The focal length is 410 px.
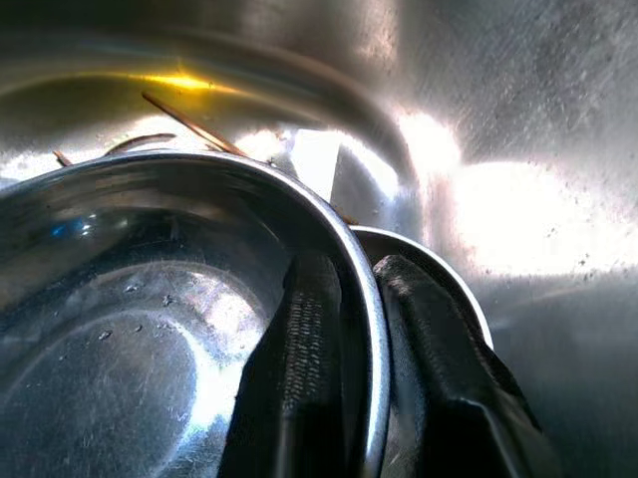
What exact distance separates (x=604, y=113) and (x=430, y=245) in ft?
0.46

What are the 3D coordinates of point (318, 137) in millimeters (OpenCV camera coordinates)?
(-2, -84, 355)

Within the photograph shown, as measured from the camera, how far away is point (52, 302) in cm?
15.2

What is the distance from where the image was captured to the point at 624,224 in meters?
0.14

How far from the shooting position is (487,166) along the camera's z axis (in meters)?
0.24

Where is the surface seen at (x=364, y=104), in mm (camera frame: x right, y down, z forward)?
(37, -110, 341)

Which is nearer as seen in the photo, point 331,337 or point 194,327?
point 331,337

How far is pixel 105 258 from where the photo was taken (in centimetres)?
15.9

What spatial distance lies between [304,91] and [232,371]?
0.29m

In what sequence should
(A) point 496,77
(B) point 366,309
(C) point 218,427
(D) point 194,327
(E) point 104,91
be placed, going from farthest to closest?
(E) point 104,91, (A) point 496,77, (D) point 194,327, (C) point 218,427, (B) point 366,309

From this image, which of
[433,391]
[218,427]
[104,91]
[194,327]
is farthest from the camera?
[104,91]

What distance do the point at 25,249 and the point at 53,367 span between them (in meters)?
0.05

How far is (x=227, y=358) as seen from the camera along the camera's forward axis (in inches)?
5.10

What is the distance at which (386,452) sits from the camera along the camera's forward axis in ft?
0.23

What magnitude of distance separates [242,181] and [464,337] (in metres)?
0.09

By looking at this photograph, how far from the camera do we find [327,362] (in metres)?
0.06

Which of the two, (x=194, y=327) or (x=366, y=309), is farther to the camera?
(x=194, y=327)

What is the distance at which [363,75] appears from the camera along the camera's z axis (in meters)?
0.33

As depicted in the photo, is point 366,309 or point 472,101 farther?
point 472,101

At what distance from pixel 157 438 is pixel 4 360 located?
6.7 centimetres

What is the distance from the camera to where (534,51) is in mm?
207

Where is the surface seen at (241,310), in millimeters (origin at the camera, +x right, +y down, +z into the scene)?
(-27, 26, 140)

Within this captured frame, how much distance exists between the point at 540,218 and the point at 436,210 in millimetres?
105
